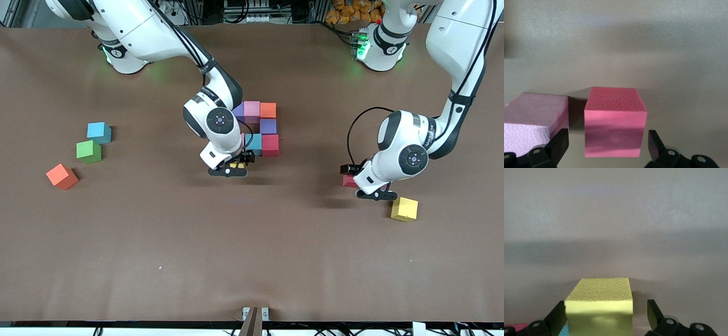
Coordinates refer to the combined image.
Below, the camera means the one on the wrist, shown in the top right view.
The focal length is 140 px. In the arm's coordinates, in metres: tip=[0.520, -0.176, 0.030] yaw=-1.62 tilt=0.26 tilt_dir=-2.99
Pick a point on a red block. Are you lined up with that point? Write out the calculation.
Red block: pixel (615, 129)
Where the gripper would land: (608, 136)
Offset right in the image ≈ 0.008 m
Offset up in the image ≈ 0.027 m
Image right, in the arm's axes = (cos(yaw), sin(yaw)) = (cos(-1.62), sin(-1.62)) = (-0.049, -0.999)
Image up, in the arm's axes = (-sin(yaw), cos(yaw)) = (0.999, -0.049)
Move = offset right * image right + offset up * image up = 0.008 * (-0.049, -0.999) + 0.027 * (0.999, -0.049) = (0.027, -0.009) m
New position = tip + move = (0.520, -0.176) + (0.027, -0.009) = (0.547, -0.185) m
Distance to move = sqrt(0.027^2 + (-0.009)^2) = 0.028 m
Lined up (within 0.02 m)? 0.028 >= 0.02, so no
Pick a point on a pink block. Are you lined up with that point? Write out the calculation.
Pink block: pixel (535, 118)
Where the gripper would land: (608, 136)
Offset right in the image ≈ -0.071 m
Offset up in the image ≈ 0.040 m
Image right, in the arm's axes = (cos(yaw), sin(yaw)) = (cos(-1.62), sin(-1.62)) = (-0.049, -0.999)
Image up, in the arm's axes = (-sin(yaw), cos(yaw)) = (0.999, -0.049)
Move = offset right * image right + offset up * image up = -0.071 * (-0.049, -0.999) + 0.040 * (0.999, -0.049) = (0.043, 0.069) m
New position = tip + move = (0.520, -0.176) + (0.043, 0.069) = (0.563, -0.107) m
Distance to move = sqrt(0.043^2 + 0.069^2) = 0.081 m
Lined up (within 0.02 m)? 0.081 >= 0.02, so no
